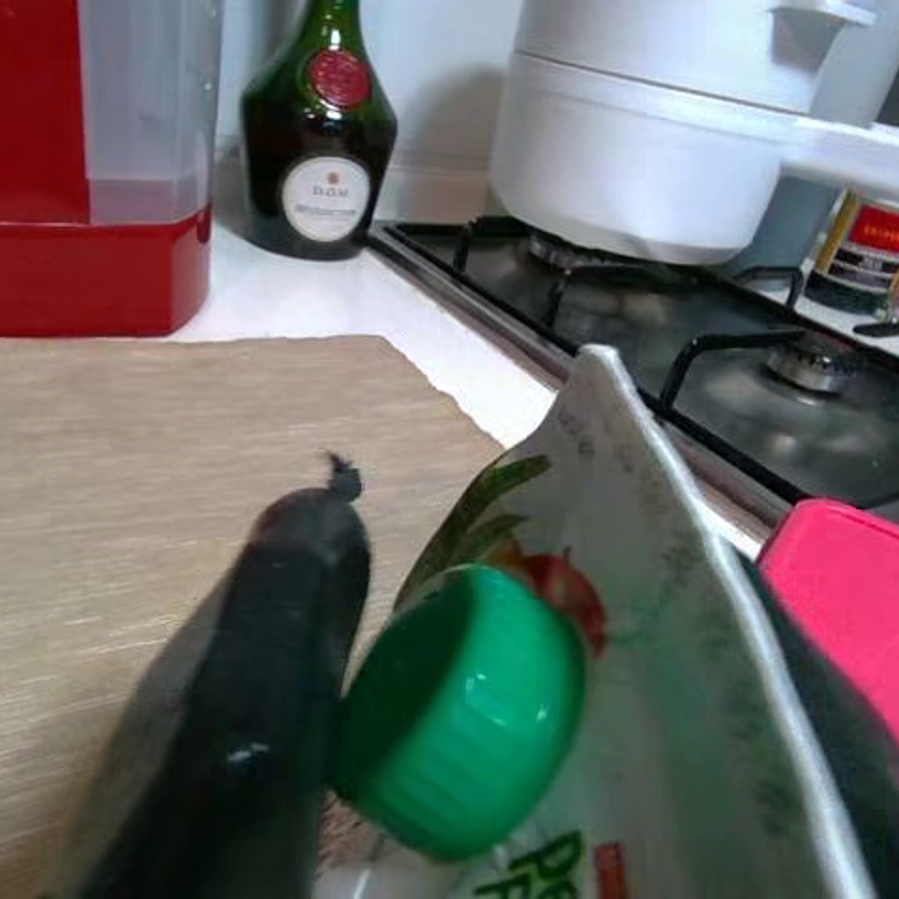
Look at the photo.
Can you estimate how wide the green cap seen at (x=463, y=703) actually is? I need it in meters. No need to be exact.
Something like 0.02 m.
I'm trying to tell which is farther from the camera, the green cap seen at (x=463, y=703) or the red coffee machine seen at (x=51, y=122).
The red coffee machine sits farther back.
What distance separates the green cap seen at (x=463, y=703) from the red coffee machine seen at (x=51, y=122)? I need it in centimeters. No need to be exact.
30 cm or so.
